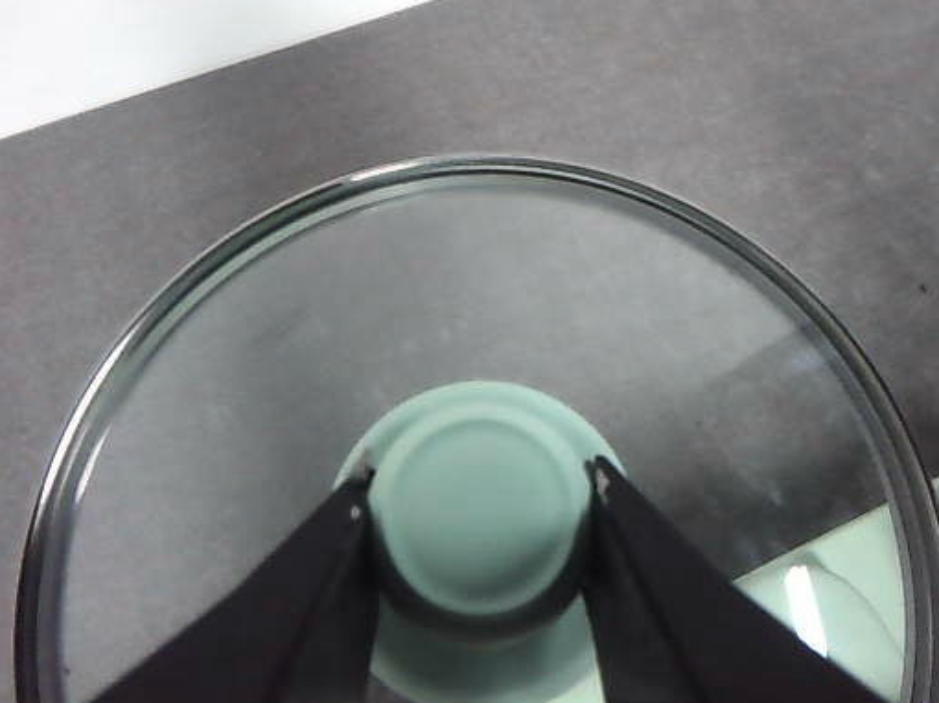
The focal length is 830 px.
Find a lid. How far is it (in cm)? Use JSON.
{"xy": [617, 321], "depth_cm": 42.0}
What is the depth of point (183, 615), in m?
0.37
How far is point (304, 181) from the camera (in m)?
0.47
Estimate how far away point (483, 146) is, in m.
0.48
